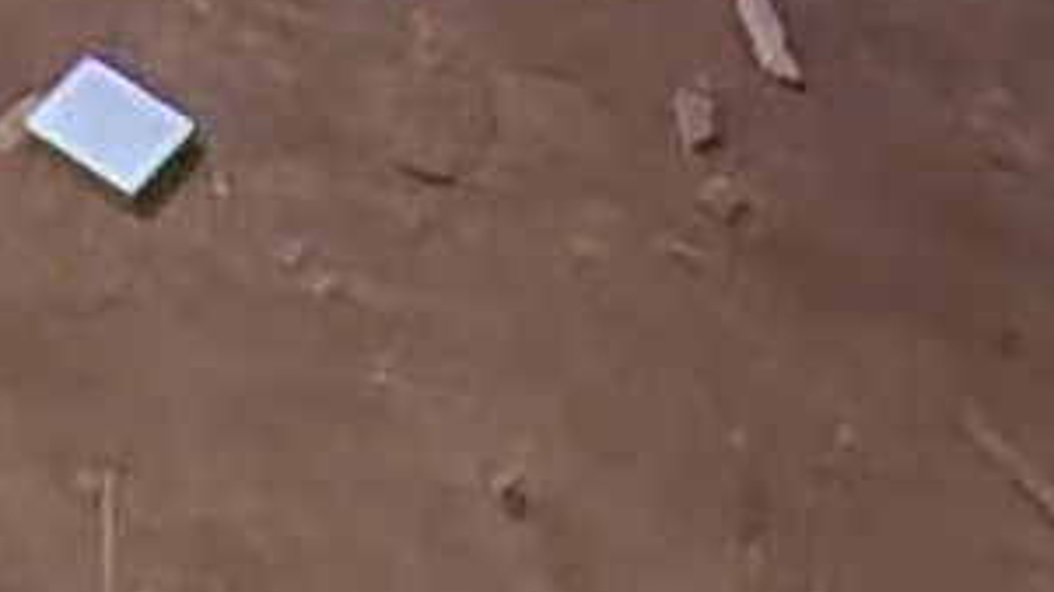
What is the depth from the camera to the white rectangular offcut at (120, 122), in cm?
161.9
